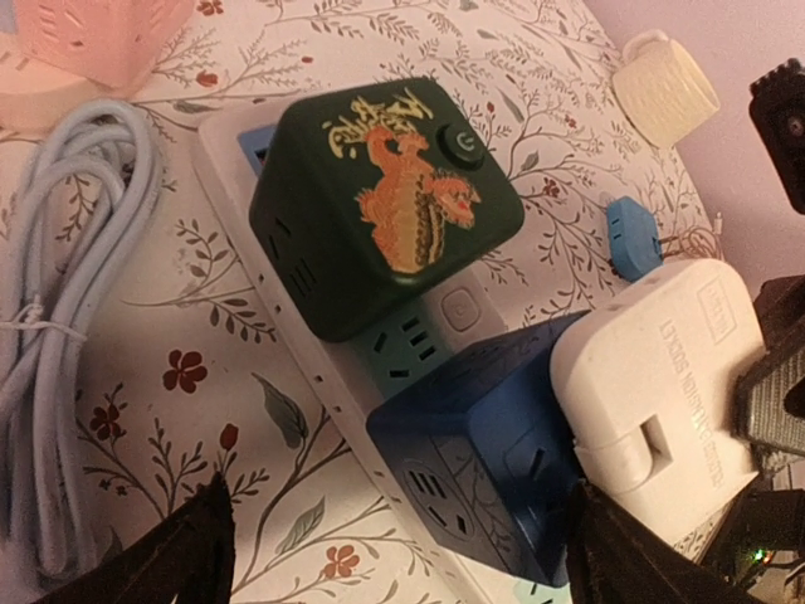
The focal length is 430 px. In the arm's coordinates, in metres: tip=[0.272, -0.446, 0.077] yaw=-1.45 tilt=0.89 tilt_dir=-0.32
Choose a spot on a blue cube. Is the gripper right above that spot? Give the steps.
Blue cube: at (491, 453)
Where the gripper would land: (315, 484)
Offset right in the picture ≈ 0.014 m
Offset up in the picture ≈ 0.014 m
Picture right, in the arm's axes = (cos(yaw), sin(yaw)) = (cos(-1.45), sin(-1.45)) = (0.121, -0.993)
Picture up, in the arm's axes = (-sin(yaw), cos(yaw)) = (0.993, 0.121)
Move = offset right × picture right + offset up × picture up = 0.014 × (0.121, -0.993) + 0.014 × (0.993, 0.121) = (0.016, -0.012) m
Target = tip + move = (0.272, -0.446) + (0.016, -0.012) = (0.288, -0.458) m
Length of the move = √(0.016² + (-0.012)²) = 0.02000 m
Lined up (within 0.02 m)? 0.02000 ≥ 0.02, so no
